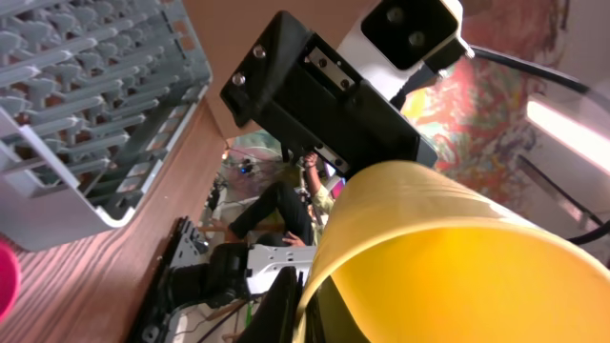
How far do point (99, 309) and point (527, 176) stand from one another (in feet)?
11.077

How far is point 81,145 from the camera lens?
0.388 meters

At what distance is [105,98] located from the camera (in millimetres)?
464

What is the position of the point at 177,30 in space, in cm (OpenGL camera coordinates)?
(-26.8, 29.7, -64.3)

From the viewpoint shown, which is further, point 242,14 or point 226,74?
point 226,74

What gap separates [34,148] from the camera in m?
0.252

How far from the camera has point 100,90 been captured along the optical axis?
0.431 meters

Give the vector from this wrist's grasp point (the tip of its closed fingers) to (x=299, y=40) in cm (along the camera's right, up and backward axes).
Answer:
(-0.2, 10.4, -6.9)

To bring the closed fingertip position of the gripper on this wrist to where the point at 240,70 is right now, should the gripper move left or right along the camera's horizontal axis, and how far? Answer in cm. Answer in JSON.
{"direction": "left", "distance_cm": 3.7}

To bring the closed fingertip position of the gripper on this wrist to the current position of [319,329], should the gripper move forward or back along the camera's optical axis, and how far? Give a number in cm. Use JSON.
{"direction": "back", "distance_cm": 3.6}

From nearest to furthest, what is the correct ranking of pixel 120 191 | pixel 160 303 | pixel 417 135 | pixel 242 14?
pixel 417 135 → pixel 120 191 → pixel 160 303 → pixel 242 14

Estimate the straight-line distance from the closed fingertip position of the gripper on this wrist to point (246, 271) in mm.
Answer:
387

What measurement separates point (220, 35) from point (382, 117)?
2.159 ft

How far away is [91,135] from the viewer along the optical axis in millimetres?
426

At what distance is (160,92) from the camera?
51.9cm

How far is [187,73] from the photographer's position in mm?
653

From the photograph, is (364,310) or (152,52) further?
(152,52)

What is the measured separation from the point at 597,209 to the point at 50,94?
3.719m

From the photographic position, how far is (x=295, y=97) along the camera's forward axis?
0.664 ft

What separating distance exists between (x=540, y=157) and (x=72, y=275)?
336.0 centimetres

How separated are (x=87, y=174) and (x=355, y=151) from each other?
380 mm

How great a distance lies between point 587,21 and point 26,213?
3.170m

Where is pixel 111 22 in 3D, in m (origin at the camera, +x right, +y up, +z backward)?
(-0.314, 0.244, -0.497)

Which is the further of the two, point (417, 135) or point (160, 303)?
point (160, 303)

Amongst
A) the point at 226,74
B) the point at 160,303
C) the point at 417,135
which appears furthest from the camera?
the point at 226,74

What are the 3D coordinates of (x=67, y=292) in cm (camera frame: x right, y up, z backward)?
(-27.5, -13.8, -35.2)

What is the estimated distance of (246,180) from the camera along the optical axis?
294.9 cm
